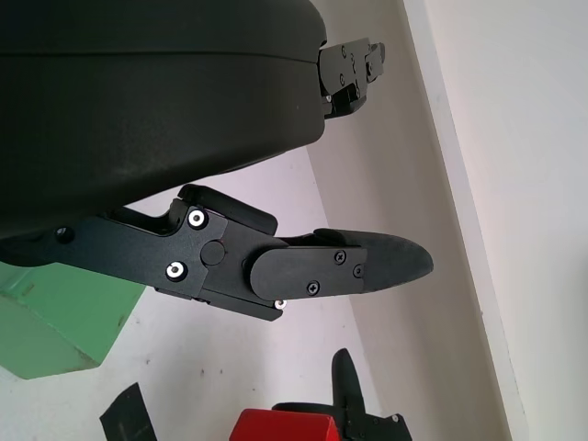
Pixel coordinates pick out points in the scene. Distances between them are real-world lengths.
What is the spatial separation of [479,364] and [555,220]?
0.965 feet

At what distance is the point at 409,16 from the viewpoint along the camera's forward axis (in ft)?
1.745

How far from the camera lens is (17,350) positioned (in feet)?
0.440

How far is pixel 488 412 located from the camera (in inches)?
27.06

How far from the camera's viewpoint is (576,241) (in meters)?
0.558

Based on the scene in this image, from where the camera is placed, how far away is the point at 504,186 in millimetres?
564

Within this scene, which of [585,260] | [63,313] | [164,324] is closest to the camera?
[63,313]

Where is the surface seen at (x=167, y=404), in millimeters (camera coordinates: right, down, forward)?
(-79, 118, 225)

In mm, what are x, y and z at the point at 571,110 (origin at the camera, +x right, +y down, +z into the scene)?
(399, -153, 513)

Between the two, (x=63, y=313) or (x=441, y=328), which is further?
(x=441, y=328)

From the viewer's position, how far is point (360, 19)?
1.846 feet

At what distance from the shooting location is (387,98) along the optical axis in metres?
0.582

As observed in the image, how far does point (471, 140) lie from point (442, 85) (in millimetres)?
96

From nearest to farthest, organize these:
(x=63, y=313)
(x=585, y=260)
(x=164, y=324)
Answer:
(x=63, y=313) < (x=164, y=324) < (x=585, y=260)

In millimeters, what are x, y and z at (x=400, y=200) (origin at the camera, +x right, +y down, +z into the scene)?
(184, -28, 620)

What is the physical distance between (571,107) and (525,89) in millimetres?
67

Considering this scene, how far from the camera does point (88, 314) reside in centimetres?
13.3

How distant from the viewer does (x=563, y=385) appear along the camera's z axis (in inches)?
24.81

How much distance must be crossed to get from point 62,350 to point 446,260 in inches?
23.91

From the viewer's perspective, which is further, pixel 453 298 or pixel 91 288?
pixel 453 298

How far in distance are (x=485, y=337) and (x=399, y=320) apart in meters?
0.152

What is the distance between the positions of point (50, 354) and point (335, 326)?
1.670 ft

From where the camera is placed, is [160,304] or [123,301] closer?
[123,301]
